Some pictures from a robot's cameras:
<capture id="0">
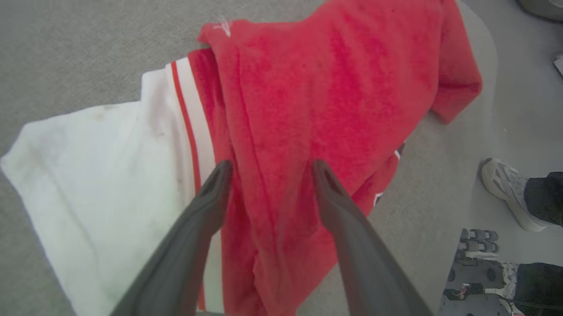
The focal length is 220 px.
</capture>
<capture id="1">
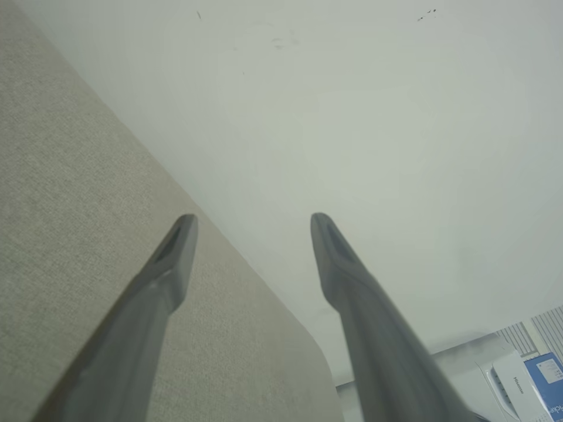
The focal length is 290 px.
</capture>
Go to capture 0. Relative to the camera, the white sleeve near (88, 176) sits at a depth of twelve centimetres.
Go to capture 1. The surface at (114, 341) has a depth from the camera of six centimetres.
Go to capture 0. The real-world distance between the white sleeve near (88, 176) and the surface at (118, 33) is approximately eleven centimetres.
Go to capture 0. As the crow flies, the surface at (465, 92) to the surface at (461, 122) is five centimetres.
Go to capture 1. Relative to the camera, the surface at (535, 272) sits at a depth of one hundred centimetres.
